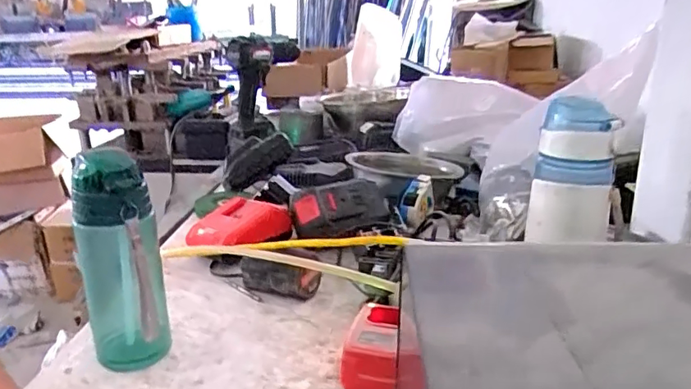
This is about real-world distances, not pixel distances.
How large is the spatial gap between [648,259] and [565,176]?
29.8cm

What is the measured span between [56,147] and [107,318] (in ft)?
6.521

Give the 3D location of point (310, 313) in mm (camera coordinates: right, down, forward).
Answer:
(-38, 128, 575)

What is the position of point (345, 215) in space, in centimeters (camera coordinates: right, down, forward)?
(-0.1, 2.8, 71.4)

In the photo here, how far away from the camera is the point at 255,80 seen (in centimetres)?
110.0

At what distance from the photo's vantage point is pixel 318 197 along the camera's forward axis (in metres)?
0.706

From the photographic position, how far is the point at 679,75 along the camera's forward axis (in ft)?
2.119

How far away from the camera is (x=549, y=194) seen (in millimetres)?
532

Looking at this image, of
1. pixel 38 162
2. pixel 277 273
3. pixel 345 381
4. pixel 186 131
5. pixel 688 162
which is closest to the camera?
pixel 345 381

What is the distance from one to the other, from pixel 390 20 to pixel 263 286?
1636mm

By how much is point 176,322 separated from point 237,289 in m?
0.093

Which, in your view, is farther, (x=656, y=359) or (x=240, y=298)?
(x=240, y=298)

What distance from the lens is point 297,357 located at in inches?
19.63

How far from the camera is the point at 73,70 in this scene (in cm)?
157.9

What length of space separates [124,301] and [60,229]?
6.275ft

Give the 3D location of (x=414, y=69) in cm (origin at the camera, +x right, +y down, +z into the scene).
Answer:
(29.0, -53.2, 237.2)

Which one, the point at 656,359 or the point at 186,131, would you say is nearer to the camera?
the point at 656,359

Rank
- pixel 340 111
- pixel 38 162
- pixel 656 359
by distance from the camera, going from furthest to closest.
pixel 38 162, pixel 340 111, pixel 656 359

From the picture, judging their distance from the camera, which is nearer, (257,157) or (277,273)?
(277,273)

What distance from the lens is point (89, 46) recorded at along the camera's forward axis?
5.198 ft

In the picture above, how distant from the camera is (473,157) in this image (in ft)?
3.301

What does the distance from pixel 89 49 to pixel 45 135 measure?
2.611ft

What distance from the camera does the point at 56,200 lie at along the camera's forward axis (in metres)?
2.195
